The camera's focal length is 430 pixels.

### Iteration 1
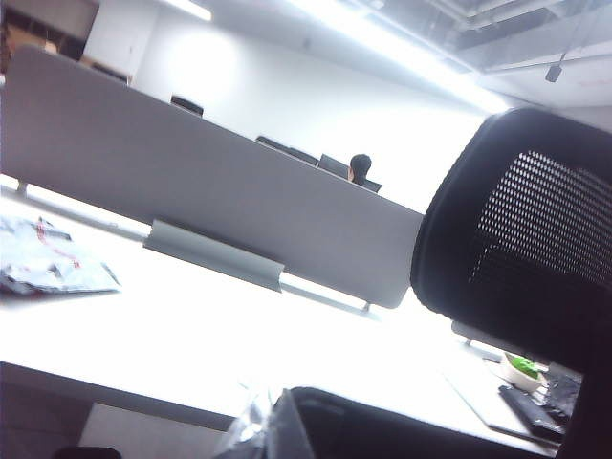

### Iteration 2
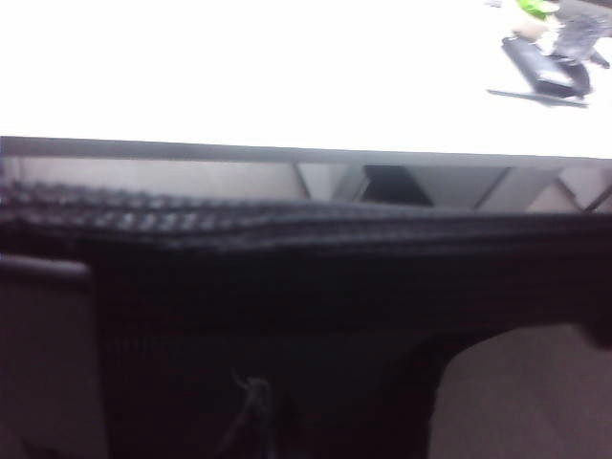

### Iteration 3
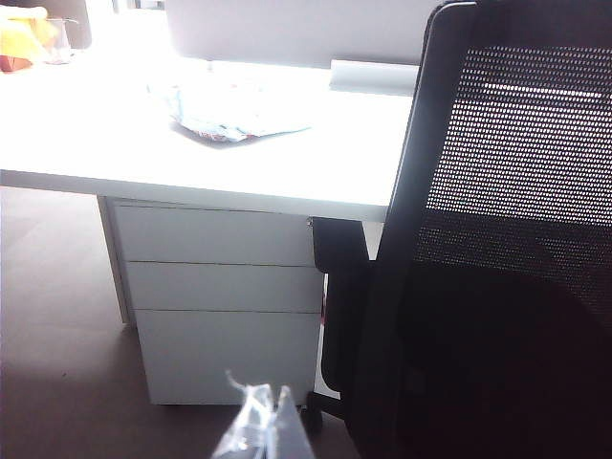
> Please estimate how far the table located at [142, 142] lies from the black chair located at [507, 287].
54.1 cm
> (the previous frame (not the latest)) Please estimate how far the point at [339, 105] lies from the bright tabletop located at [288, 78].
7.7 cm
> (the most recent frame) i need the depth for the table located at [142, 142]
65.7 cm
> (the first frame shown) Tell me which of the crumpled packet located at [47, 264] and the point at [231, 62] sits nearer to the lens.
the crumpled packet located at [47, 264]
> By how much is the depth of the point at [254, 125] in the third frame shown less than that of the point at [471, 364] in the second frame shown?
61.2 cm
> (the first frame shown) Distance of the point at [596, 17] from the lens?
362.1 cm
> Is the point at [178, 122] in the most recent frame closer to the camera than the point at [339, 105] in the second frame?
no
